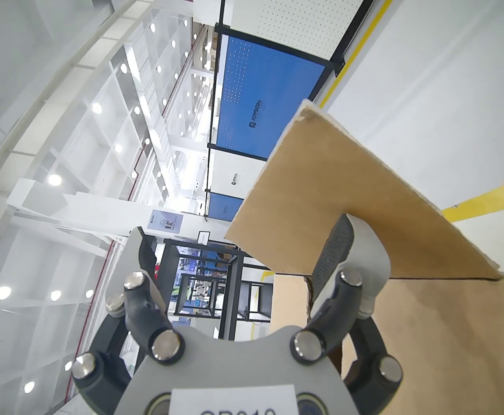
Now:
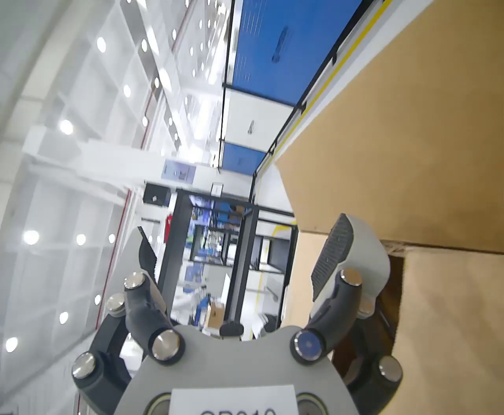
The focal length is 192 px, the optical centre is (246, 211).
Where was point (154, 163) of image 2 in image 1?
[141, 213]
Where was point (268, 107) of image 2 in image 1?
[250, 160]
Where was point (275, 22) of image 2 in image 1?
[252, 94]
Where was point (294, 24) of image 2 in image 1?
[267, 95]
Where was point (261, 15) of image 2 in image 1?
[240, 88]
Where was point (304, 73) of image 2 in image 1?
[279, 132]
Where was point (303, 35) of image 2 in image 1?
[275, 103]
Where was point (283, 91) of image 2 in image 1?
[262, 146]
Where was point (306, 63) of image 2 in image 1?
[280, 124]
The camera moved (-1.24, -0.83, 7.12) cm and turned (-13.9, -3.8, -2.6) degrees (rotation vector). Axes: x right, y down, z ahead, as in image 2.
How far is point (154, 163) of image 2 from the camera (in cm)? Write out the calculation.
Match in image 1: (141, 213)
Lens distortion: small
Corrected for the turn = (141, 213) rotated by (13.9, 3.8, 2.6) degrees = (155, 162)
Parallax in x = 155 - 154 = 1 px, too small to triangulate
Depth by eye: about 371.2 cm
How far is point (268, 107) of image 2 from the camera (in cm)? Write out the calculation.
Match in image 1: (250, 160)
Lens distortion: small
Corrected for the turn = (250, 160) rotated by (13.9, 3.8, 2.6) degrees = (268, 106)
Parallax in y = 106 - 107 = -1 px, too small to triangulate
Depth by eye: about 276.1 cm
